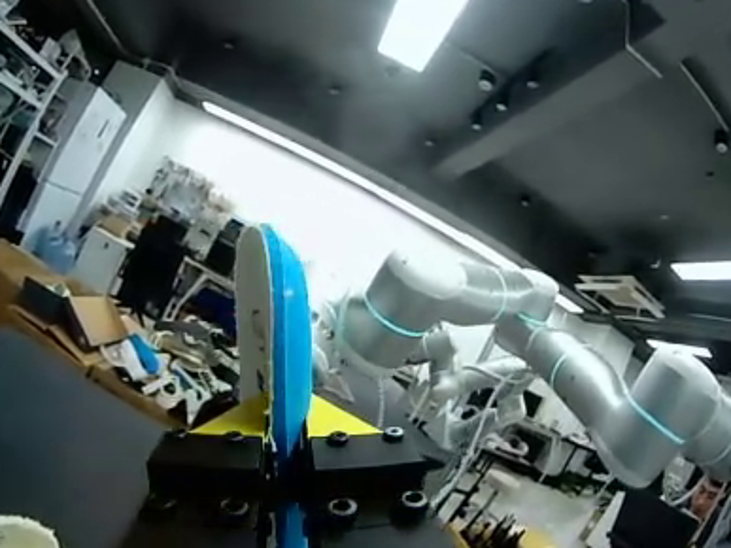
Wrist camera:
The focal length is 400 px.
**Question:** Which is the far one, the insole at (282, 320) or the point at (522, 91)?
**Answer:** Of the insole at (282, 320) and the point at (522, 91), the more remote from the camera is the point at (522, 91).

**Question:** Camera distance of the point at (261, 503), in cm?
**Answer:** From where the picture was taken, the point at (261, 503) is about 7 cm away.

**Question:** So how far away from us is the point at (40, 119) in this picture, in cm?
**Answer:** From where the picture was taken, the point at (40, 119) is about 254 cm away.

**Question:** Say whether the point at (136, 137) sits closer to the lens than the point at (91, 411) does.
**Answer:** no

